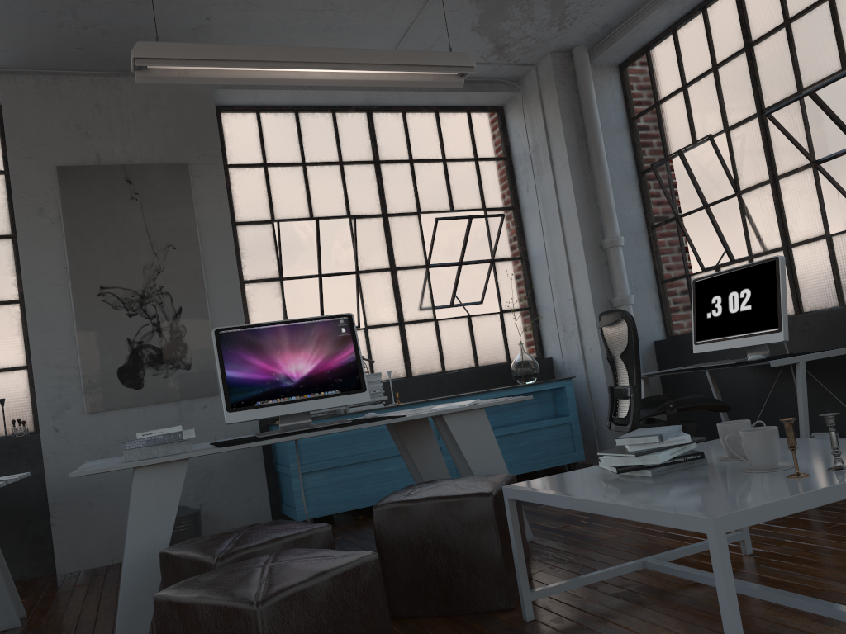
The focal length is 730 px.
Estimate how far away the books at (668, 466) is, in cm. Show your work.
Edge pixels: (623, 476), (706, 457)
Physical size ≈ 26.9 cm
Apparent size = √((706 − 623)² + (476 − 457)²) = 85 px
Depth = focal length × physical size ÷ apparent size = 730 × 26.9 ÷ 85 = 231.0 cm
